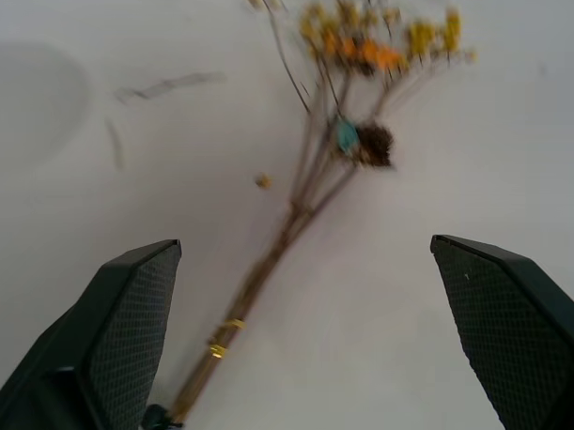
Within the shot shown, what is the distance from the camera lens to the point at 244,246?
165 millimetres

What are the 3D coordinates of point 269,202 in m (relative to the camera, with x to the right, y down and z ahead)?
(-0.008, -0.006, 0.176)

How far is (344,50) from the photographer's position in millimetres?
209

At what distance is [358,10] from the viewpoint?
22.9 centimetres

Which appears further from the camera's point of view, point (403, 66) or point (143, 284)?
point (403, 66)

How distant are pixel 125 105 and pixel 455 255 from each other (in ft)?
0.552

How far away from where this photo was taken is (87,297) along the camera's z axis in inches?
2.60

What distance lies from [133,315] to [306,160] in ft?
0.432

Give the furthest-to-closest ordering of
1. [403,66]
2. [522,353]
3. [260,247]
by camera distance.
1. [403,66]
2. [260,247]
3. [522,353]

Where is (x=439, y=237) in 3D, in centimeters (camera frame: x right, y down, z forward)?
(4.2, 0.6, 10.3)

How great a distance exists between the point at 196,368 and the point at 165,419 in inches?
0.73

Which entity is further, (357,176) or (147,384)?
(357,176)

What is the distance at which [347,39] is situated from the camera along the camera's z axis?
21.1cm

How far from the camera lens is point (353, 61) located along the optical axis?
0.209 m

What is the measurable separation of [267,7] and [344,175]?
11.8cm

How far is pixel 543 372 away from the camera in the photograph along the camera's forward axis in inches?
2.48

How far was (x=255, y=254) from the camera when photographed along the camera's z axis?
16.4 centimetres

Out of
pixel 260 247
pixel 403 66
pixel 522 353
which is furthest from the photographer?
pixel 403 66

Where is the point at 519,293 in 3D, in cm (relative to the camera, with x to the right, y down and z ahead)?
(4.3, 1.4, 6.9)

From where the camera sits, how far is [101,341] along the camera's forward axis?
0.195ft

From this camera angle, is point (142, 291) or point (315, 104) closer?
point (142, 291)

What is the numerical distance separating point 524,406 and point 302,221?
114mm

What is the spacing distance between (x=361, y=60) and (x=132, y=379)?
195 millimetres
